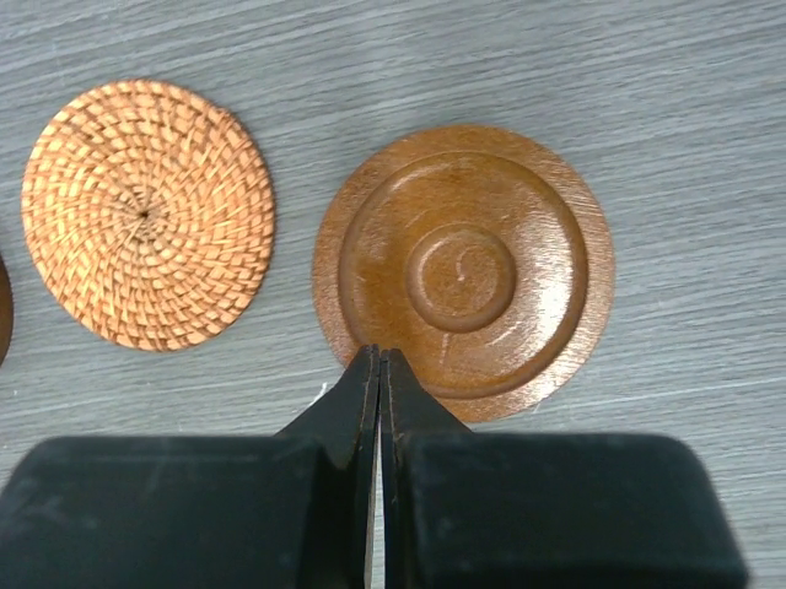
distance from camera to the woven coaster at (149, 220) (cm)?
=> 19.0
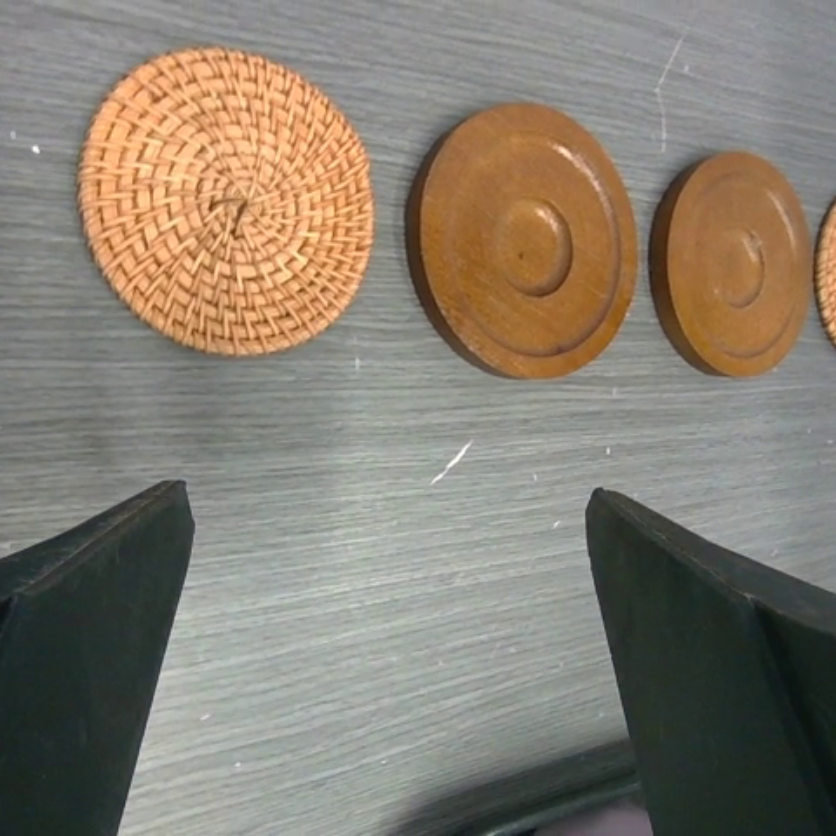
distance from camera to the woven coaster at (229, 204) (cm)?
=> 22.1
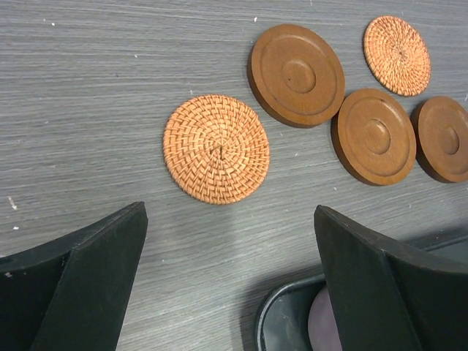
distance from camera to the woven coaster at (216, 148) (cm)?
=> 25.0
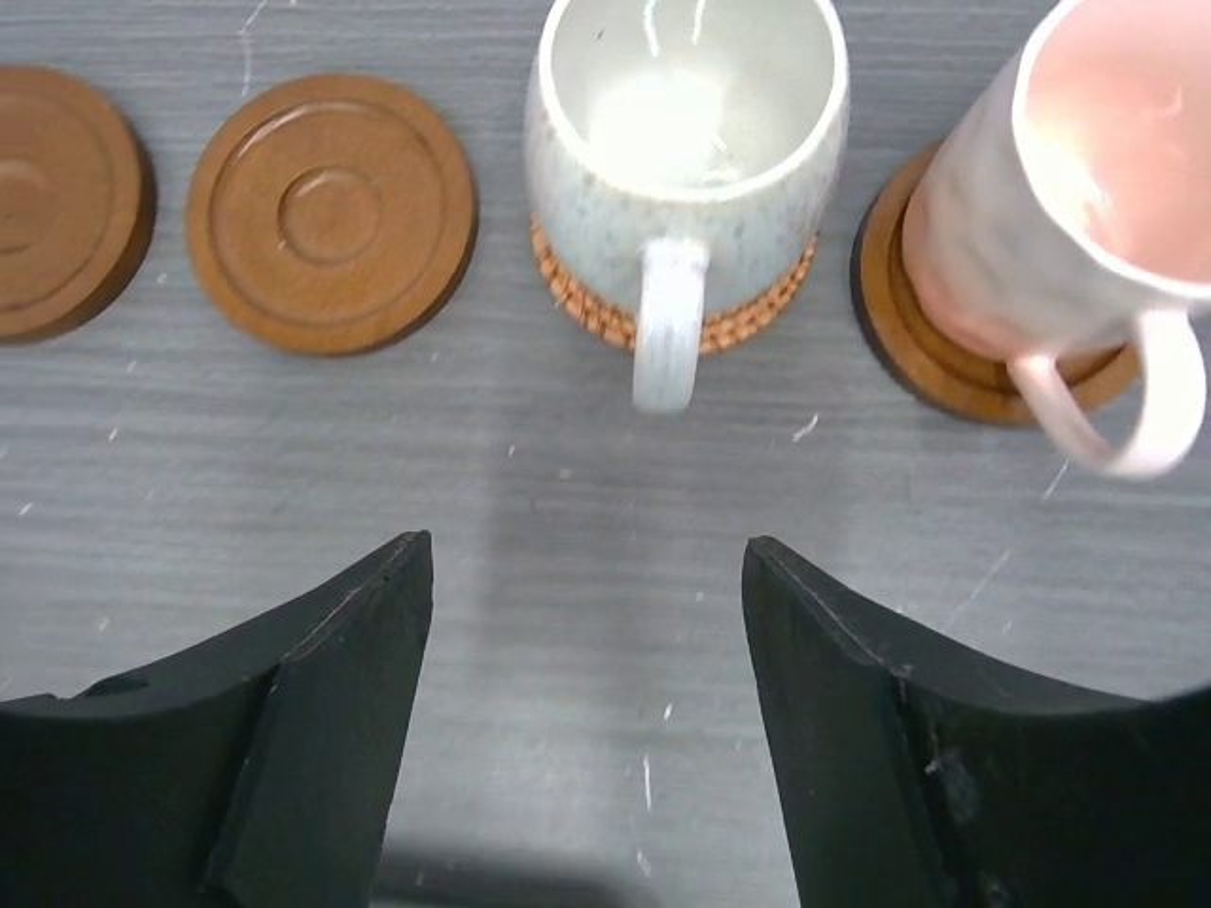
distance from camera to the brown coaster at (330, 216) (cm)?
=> 27.8
